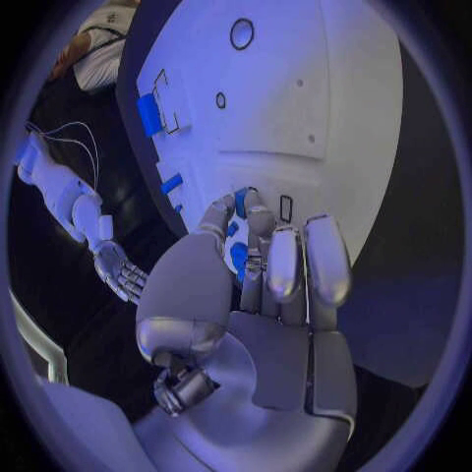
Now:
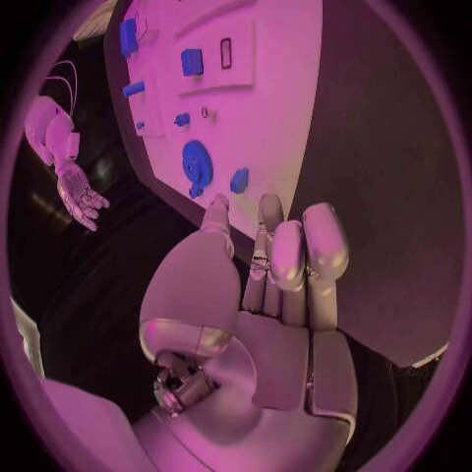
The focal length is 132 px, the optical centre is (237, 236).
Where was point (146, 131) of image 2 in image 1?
[184, 212]
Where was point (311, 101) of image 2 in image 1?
[353, 260]
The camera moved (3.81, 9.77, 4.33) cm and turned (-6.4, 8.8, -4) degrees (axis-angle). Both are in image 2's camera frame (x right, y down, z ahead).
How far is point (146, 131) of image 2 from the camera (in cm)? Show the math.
Match in image 1: (184, 212)
Lens distortion: too large to triangulate
Estimated depth: about 20.7 cm
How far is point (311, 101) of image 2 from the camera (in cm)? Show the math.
Match in image 1: (353, 260)
Lens distortion: too large to triangulate
Estimated depth: about 7.2 cm
